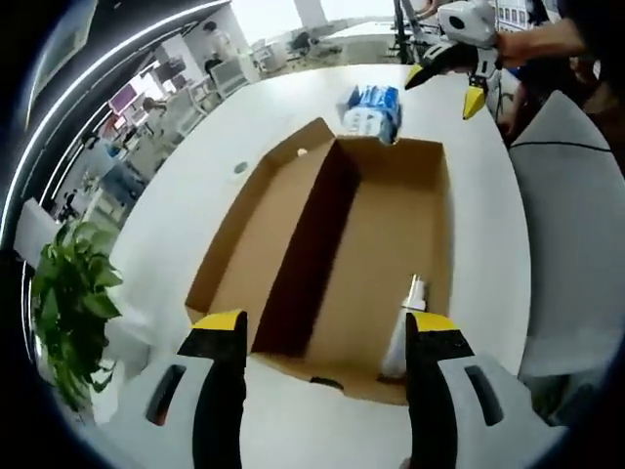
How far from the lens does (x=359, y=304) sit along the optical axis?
0.777 feet

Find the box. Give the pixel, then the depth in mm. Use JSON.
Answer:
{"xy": [381, 244], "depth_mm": 269}

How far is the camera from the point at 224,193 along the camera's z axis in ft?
1.394

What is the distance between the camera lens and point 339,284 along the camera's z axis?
257 mm

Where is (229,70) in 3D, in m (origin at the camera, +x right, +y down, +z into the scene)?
(-1.232, -2.094, 1.976)

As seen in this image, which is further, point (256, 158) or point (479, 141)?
point (256, 158)

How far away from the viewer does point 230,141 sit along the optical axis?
22.12 inches

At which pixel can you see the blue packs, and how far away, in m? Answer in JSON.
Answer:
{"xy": [371, 109], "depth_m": 0.332}

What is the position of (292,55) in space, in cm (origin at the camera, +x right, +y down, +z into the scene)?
(-63.0, -379.8, 336.9)

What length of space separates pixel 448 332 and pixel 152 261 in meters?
0.581

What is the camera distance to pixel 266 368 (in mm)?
221

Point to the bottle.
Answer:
(402, 327)

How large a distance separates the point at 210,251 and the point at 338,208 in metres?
0.202

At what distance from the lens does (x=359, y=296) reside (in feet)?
0.793

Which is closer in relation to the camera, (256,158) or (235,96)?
(256,158)

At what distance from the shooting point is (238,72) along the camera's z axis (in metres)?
2.110

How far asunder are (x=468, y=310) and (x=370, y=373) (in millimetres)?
141

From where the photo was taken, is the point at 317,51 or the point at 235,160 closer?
the point at 235,160

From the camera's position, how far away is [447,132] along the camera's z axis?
0.352 m

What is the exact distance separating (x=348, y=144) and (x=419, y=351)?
27.0cm
